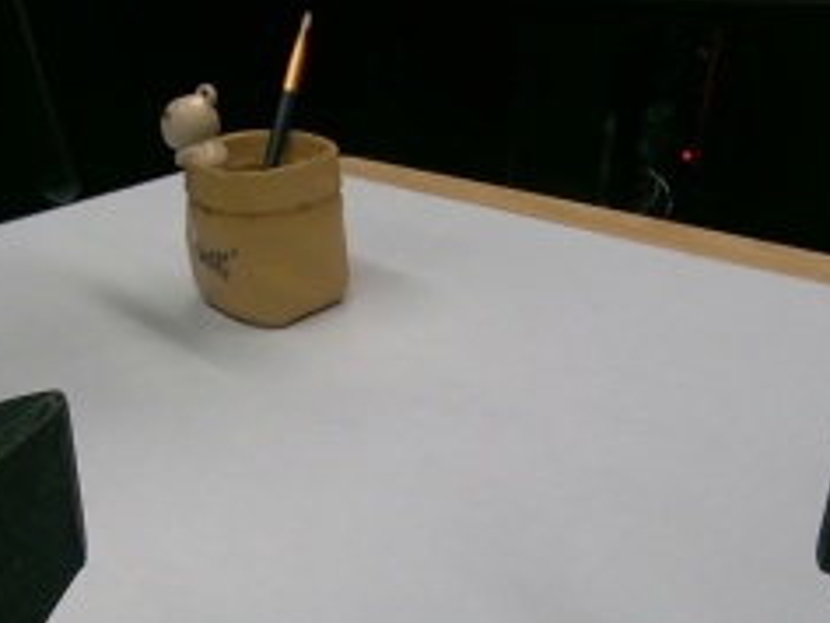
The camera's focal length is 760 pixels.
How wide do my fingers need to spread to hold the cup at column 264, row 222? It measures about 7.6 cm.
